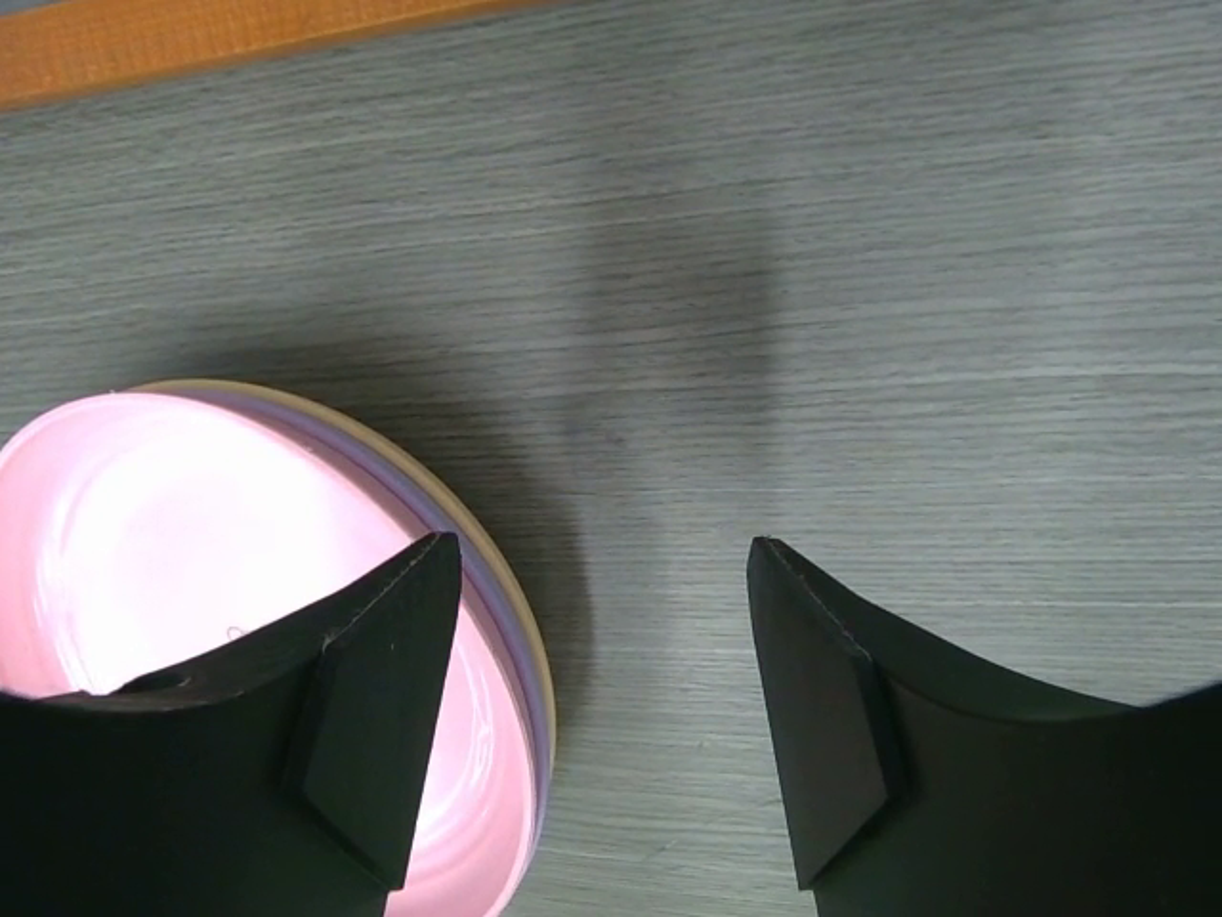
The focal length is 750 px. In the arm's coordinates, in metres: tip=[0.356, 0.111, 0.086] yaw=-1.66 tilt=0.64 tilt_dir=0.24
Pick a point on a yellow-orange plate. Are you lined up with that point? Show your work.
Yellow-orange plate: at (545, 681)
Spot straight below the gripper: (659, 457)
Error right in the picture ≈ -0.026 m
Error up in the picture ≈ -0.059 m
Picture right, in the arm's axes = (cos(yaw), sin(yaw)) = (cos(-1.66), sin(-1.66)) = (-0.089, -0.996)
Picture up, in the arm's axes = (-sin(yaw), cos(yaw)) = (0.996, -0.089)
Move = error right * picture right + error up * picture up = -0.026 * (-0.089, -0.996) + (-0.059) * (0.996, -0.089) = (-0.056, 0.031) m
Target = tip + move = (0.356, 0.111) + (-0.056, 0.031) = (0.300, 0.142) m
Distance to move = sqrt((-0.056)^2 + 0.031^2) = 0.064 m
Lined up (within 0.02 m)? 0.064 >= 0.02, so no
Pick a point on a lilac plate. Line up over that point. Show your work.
Lilac plate: at (501, 619)
Spot straight below the gripper: (659, 457)
Error right in the picture ≈ -0.034 m
Error up in the picture ≈ -0.036 m
Picture right, in the arm's axes = (cos(yaw), sin(yaw)) = (cos(-1.66), sin(-1.66)) = (-0.089, -0.996)
Picture up, in the arm's axes = (-sin(yaw), cos(yaw)) = (0.996, -0.089)
Move = error right * picture right + error up * picture up = -0.034 * (-0.089, -0.996) + (-0.036) * (0.996, -0.089) = (-0.033, 0.037) m
Target = tip + move = (0.356, 0.111) + (-0.033, 0.037) = (0.323, 0.148) m
Distance to move = sqrt((-0.033)^2 + 0.037^2) = 0.050 m
Lined up to begin with (within 0.02 m)? 0.050 >= 0.02, so no
